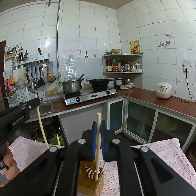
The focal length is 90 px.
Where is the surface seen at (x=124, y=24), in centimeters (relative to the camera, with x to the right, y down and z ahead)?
(57.8, -159.7, 150.1)

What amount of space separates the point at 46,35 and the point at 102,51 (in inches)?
41.83

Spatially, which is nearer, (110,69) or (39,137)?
(39,137)

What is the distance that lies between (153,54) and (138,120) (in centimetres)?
111.0

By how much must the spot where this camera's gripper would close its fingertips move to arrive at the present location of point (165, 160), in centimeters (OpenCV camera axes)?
(31.2, 25.2, 14.0)

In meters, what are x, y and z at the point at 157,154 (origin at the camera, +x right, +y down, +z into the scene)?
(0.293, 0.274, 0.320)

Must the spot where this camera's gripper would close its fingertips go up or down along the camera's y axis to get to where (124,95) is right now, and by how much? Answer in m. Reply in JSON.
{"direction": "up", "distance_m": 0.074}

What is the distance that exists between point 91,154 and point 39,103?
6.73 inches

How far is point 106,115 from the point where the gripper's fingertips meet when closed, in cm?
112.5

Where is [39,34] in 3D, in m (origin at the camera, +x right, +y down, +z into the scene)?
(-0.908, -0.996, 0.975)

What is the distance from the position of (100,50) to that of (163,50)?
3.715 ft

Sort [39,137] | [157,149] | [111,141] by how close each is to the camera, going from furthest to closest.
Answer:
[39,137]
[157,149]
[111,141]

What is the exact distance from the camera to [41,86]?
1.173 metres

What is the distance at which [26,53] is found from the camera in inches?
35.43

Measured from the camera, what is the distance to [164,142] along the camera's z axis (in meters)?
0.377

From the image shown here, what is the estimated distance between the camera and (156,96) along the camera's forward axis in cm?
112.4

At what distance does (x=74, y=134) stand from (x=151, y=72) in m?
1.541

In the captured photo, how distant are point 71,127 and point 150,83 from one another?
144.2cm

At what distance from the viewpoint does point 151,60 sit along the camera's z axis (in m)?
1.311

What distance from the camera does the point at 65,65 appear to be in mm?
1332

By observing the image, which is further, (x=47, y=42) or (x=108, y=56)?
(x=108, y=56)

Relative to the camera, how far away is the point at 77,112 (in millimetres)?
1039

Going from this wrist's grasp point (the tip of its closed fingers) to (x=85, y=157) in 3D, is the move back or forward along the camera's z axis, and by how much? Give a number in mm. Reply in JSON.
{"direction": "back", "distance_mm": 65}

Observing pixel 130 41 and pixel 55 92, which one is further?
pixel 130 41

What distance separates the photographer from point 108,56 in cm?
157.0

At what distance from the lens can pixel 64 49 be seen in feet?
4.137

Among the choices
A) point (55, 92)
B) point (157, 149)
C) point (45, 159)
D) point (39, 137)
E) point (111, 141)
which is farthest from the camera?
point (55, 92)
